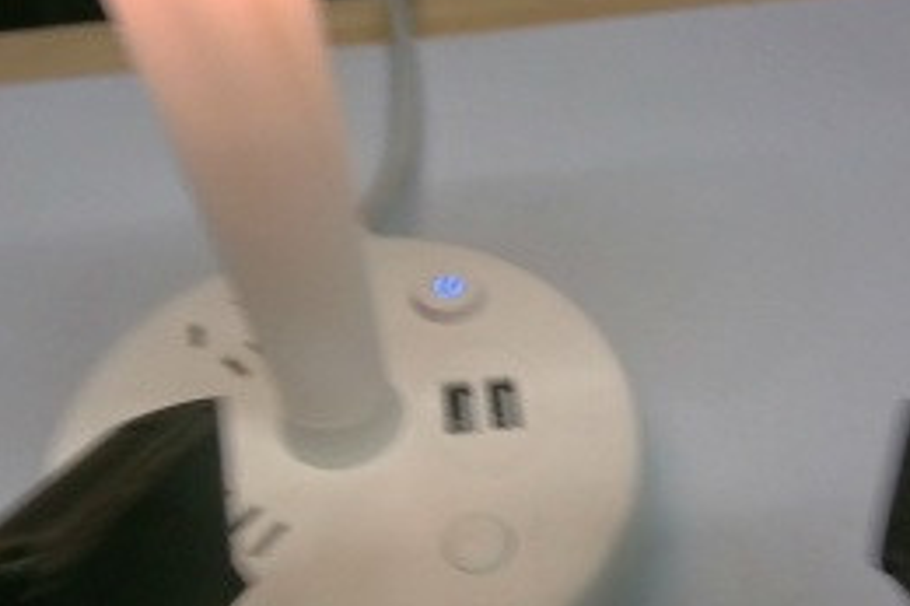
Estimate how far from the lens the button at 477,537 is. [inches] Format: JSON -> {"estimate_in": 5.2}
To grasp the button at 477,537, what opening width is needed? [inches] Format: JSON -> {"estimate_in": 0.5}
